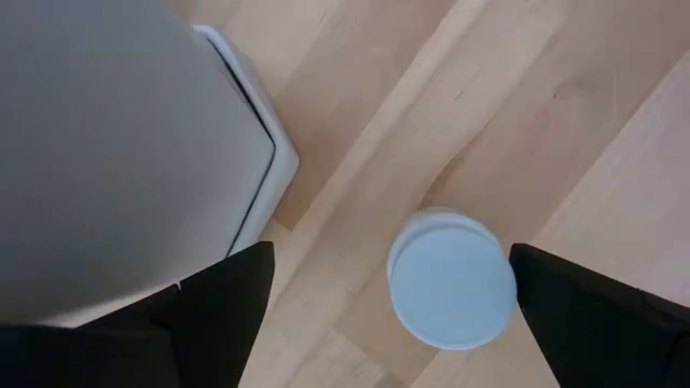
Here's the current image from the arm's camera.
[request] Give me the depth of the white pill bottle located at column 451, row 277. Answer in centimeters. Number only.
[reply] 10.0
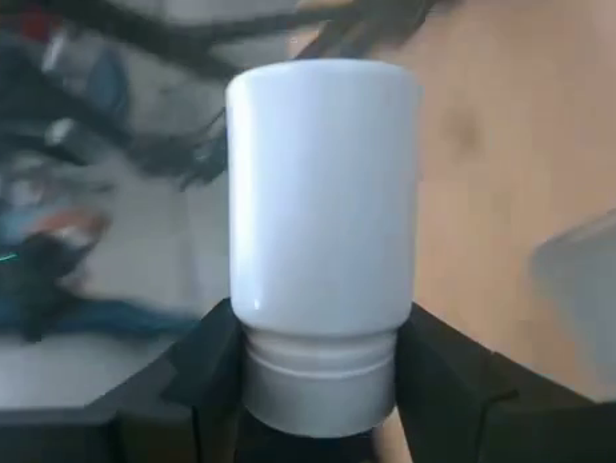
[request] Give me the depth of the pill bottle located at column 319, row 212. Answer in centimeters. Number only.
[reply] 7.4
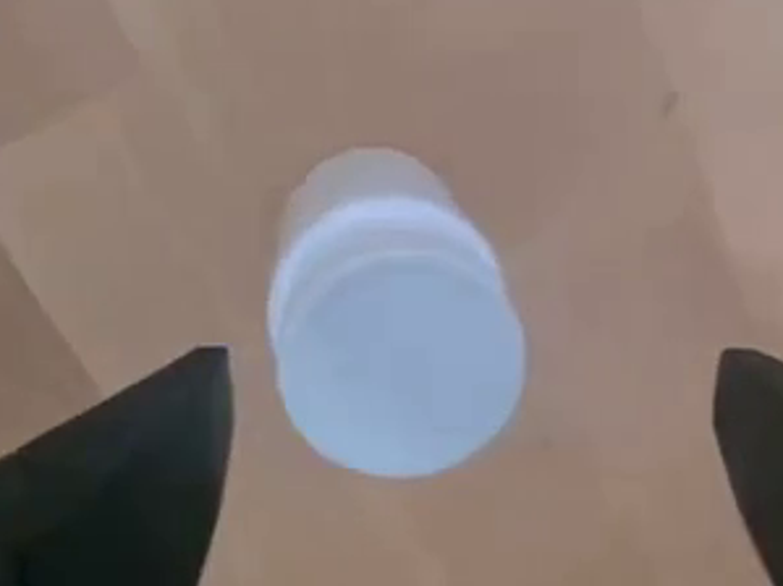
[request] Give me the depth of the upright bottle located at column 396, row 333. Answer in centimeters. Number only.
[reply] 12.0
